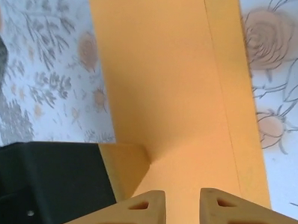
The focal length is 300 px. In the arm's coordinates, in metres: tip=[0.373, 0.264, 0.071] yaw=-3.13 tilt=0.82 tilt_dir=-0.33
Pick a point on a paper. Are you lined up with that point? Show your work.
Paper: pixel (166, 67)
Where the gripper would land if lowered straight down: (272, 153)
Gap right in the image: about -0.067 m
Gap up in the image: about 0.034 m
Image right, in the arm's axes = (cos(yaw), sin(yaw)) = (cos(-3.13), sin(-3.13)) = (-1.000, -0.012)
Image up, in the arm's axes = (-sin(yaw), cos(yaw)) = (0.012, -1.000)
Move = gap right * image right + gap up * image up = -0.067 * (-1.000, -0.012) + 0.034 * (0.012, -1.000) = (0.067, -0.033) m
New position = tip + move = (0.373, 0.264) + (0.067, -0.033) = (0.440, 0.231) m
Distance to move = sqrt(0.067^2 + (-0.033)^2) = 0.075 m
Lined up (within 0.02 m)? 0.075 >= 0.02, so no
